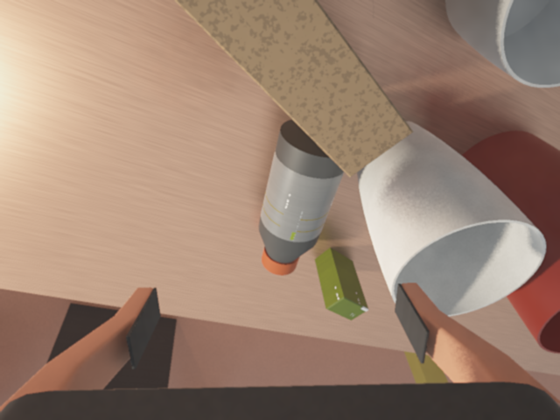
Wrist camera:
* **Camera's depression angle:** 48°
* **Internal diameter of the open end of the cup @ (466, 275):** 7.4 centimeters
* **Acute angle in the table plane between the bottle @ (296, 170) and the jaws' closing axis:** 78°
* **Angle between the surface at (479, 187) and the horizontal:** 88°
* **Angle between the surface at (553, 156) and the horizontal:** 86°
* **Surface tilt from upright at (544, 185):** 2°
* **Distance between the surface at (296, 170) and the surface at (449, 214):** 8.9 centimeters
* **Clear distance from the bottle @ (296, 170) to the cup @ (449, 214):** 1.2 centimeters
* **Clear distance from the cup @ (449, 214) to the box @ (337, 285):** 7.0 centimeters
